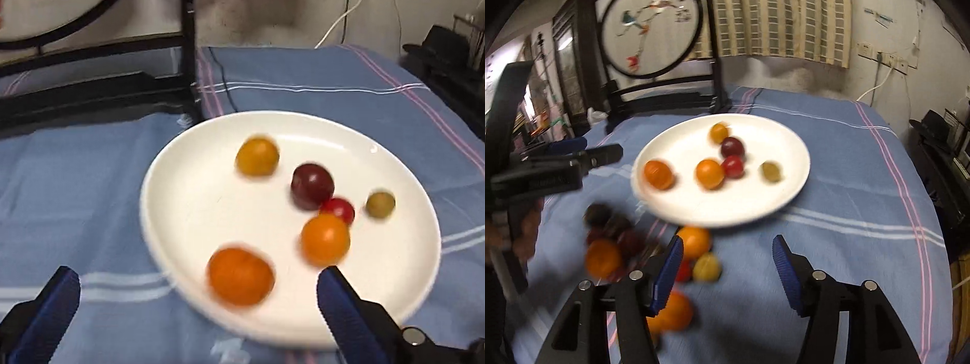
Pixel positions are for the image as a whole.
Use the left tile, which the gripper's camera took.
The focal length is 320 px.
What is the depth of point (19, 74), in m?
0.509
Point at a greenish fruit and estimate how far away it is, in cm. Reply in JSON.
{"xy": [380, 204], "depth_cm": 25.0}
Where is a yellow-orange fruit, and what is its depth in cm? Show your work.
Pixel: (257, 156)
Edge pixels: (252, 178), (263, 135)
Size in pixels = √((263 - 252)² + (178 - 135)²) = 44 px
Physical size ≈ 4.2 cm
Distance from the camera = focal length · physical size / size in pixels = 320 · 4.2 / 44 = 30.5 cm
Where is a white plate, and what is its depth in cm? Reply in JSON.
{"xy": [182, 176], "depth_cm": 28.8}
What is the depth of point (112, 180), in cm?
31.1
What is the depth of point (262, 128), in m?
0.337
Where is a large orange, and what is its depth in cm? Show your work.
Pixel: (241, 277)
Edge pixels: (206, 277), (275, 277)
Size in pixels = 275 - 206 = 69 px
Physical size ≈ 4.3 cm
Distance from the camera = focal length · physical size / size in pixels = 320 · 4.3 / 69 = 19.9 cm
